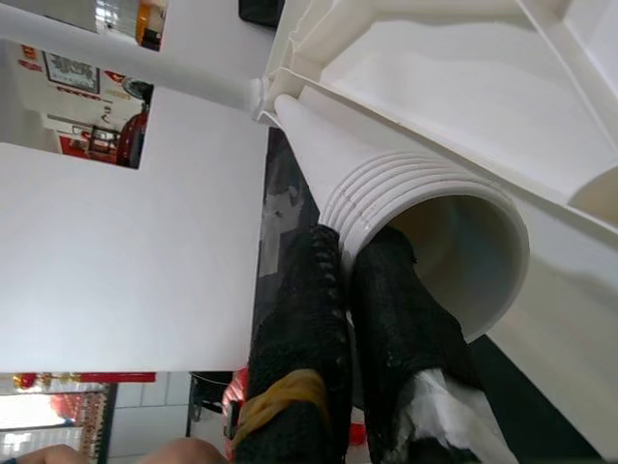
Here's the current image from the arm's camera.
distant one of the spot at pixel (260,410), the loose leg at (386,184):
The loose leg at (386,184).
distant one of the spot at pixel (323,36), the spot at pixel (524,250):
The spot at pixel (323,36).
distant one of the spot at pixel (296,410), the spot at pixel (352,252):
The spot at pixel (352,252).
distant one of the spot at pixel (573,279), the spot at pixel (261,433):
The spot at pixel (573,279).
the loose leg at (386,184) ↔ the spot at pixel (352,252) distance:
1.8 centimeters.
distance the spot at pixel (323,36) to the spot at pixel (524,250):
32.5 centimeters.
